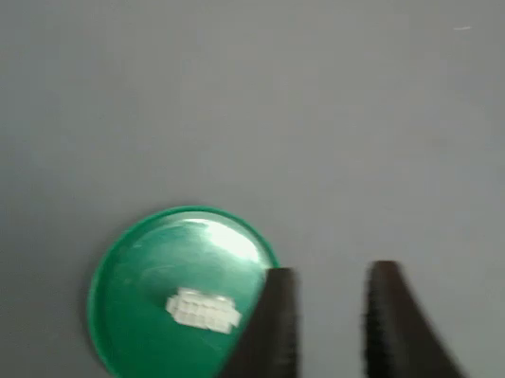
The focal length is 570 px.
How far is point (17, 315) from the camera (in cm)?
24.6
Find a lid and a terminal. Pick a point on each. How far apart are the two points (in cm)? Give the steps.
Lid: pixel (143, 263), depth: about 25.5 cm
Terminal: pixel (201, 310), depth: about 24.2 cm
Offset across the image: about 3.3 cm
Depth offset = 25.5 - 24.2 = 1.3 cm
Straight-line distance = sqrt(offset across the image^2 + depth offset^2) = sqrt(3.3^2 + 1.3^2) = 3.5 cm
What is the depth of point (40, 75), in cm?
25.4
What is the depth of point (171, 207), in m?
0.261
